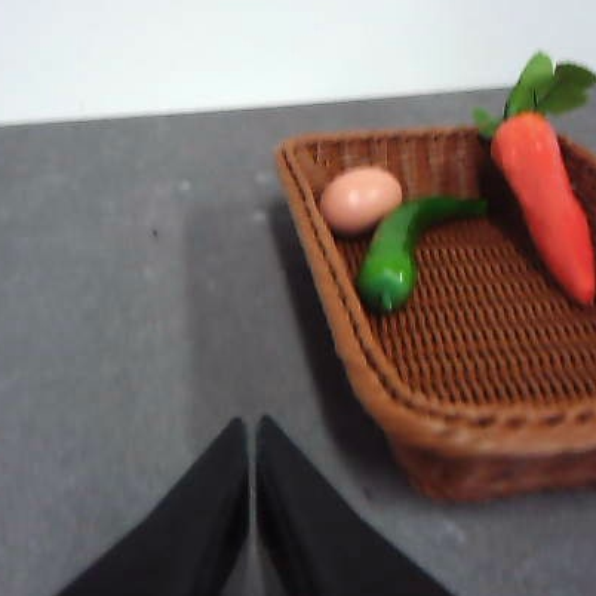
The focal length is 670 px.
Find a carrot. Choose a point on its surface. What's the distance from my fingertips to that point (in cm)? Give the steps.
Where the fingertips would meet: at (258, 435), depth ≈ 12.3 cm
Carrot: at (527, 153), depth ≈ 41.7 cm
Ahead = object depth - fingertip depth = 41.7 - 12.3 = 29.4 cm
Right of the fingertips ≈ 16.8 cm
Down from the fingertips ≈ -10.4 cm
Straight-line distance = √(ahead² + right² + down²) = √(29.4² + 16.8² + (-10.4)²) = 35.4 cm
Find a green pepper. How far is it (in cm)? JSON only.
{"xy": [387, 272], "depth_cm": 34.9}
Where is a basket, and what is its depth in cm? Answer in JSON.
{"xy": [503, 387], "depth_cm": 31.4}
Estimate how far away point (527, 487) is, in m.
0.26
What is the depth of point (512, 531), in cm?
26.0
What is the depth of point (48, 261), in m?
0.45
